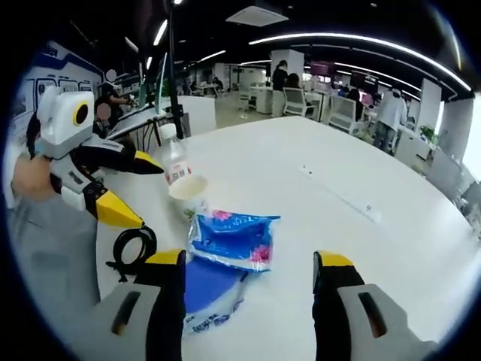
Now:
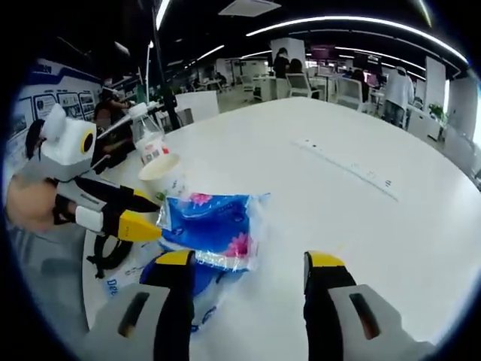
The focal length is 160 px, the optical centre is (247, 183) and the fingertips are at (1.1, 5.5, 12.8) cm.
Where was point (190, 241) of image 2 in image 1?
[218, 249]
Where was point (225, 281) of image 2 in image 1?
[249, 280]
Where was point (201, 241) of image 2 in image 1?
[228, 250]
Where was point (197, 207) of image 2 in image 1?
[220, 223]
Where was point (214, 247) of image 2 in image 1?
[239, 254]
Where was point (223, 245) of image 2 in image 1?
[247, 253]
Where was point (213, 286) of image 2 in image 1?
[238, 283]
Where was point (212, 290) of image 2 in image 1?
[237, 286]
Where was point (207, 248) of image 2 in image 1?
[233, 255]
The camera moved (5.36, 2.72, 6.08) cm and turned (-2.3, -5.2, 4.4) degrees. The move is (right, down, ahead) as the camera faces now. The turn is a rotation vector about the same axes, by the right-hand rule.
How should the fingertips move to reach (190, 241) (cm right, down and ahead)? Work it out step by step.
In image 1: (218, 249)
Lens distortion: too large to triangulate
Estimated depth ≈ 17.1 cm
Right of the camera ≈ -6.7 cm
Down from the camera ≈ 6.8 cm
Offset = (right, down, depth) - fingertips = (-6.7, 6.8, 17.1) - (1.1, 5.5, 12.8) = (-7.8, 1.3, 4.3) cm
Is that point where the fingertips would close? no
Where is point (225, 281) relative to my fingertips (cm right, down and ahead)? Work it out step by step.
In image 1: (249, 280)
Lens distortion: too large to triangulate
Estimated depth ≈ 14.5 cm
Right of the camera ≈ -2.3 cm
Down from the camera ≈ 10.5 cm
Offset = (right, down, depth) - fingertips = (-2.3, 10.5, 14.5) - (1.1, 5.5, 12.8) = (-3.4, 5.0, 1.7) cm
Is that point where the fingertips would close? no
